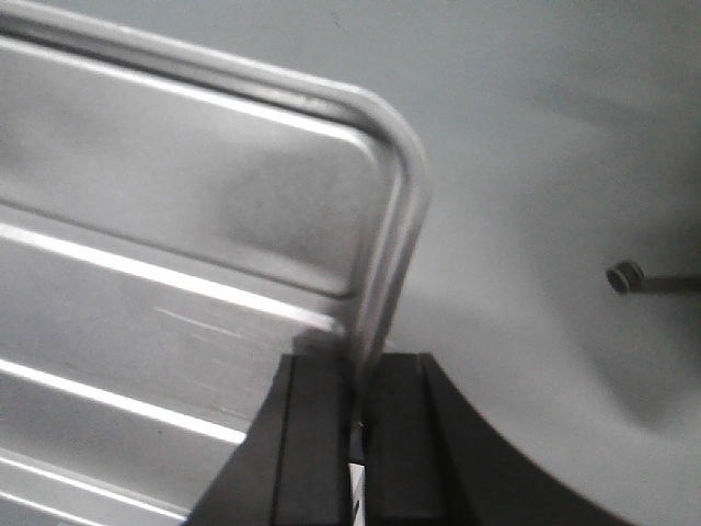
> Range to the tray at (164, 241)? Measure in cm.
12.3 cm
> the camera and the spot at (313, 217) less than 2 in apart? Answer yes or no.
No
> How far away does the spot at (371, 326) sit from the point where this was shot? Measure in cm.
11.2 cm
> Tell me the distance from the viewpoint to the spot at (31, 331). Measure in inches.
5.7 in
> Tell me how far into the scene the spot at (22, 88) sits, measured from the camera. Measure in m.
0.113 m
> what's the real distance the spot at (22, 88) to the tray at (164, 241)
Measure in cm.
4.2 cm
